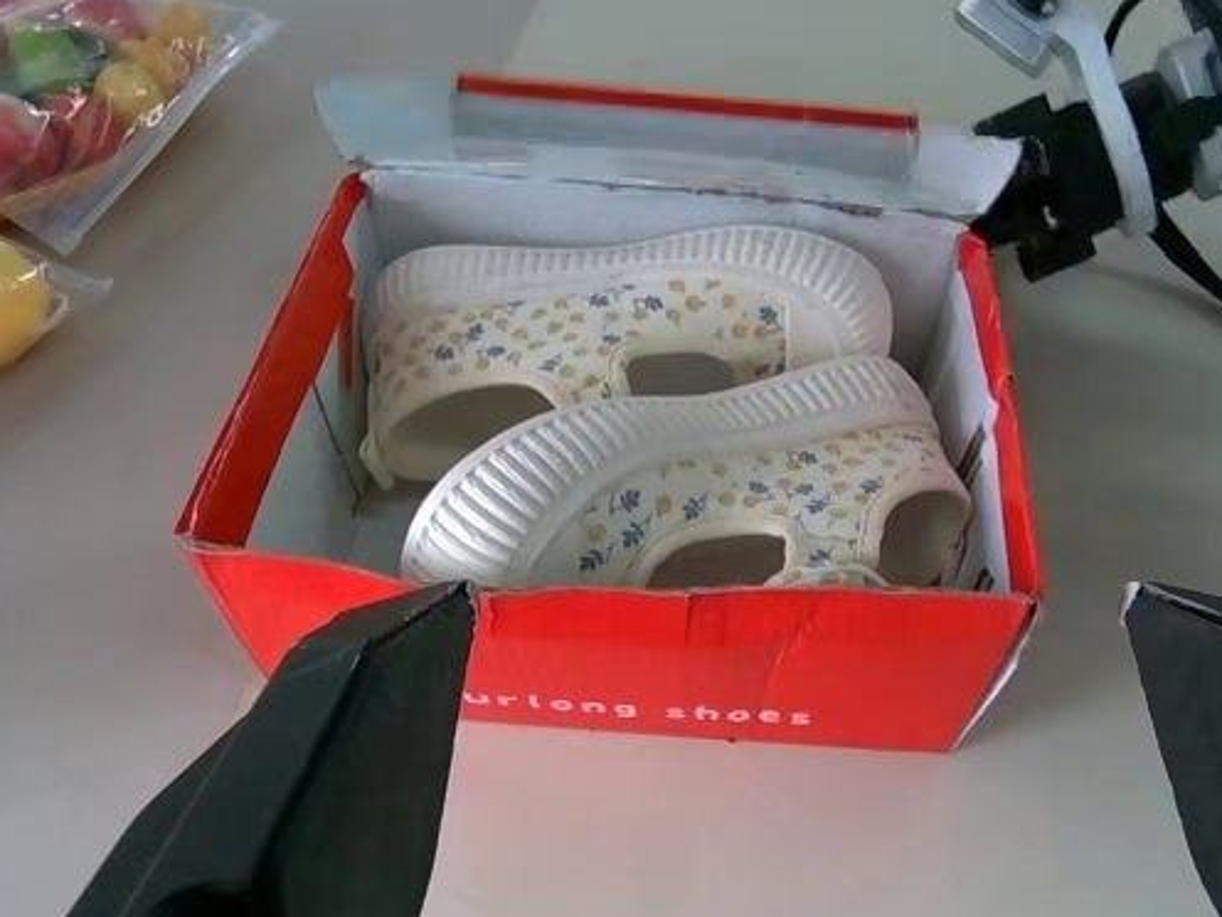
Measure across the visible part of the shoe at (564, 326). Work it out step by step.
True span ≈ 14.9 cm
Opposite edges: (371, 380), (846, 248)
Span in pixels = √((846 - 371)² + (380 - 248)²) = 493 px
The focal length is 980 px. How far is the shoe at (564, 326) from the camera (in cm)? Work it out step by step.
Distance from the camera = focal length × true span / span in pixels = 980 × 14.9 / 493 = 29.6 cm
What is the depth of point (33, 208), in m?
0.338
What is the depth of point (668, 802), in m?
0.262
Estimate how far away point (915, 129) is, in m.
0.294
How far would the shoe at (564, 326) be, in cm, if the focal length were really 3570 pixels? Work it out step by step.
Distance from the camera = focal length × true span / span in pixels = 3570 × 14.9 / 493 = 107.9 cm
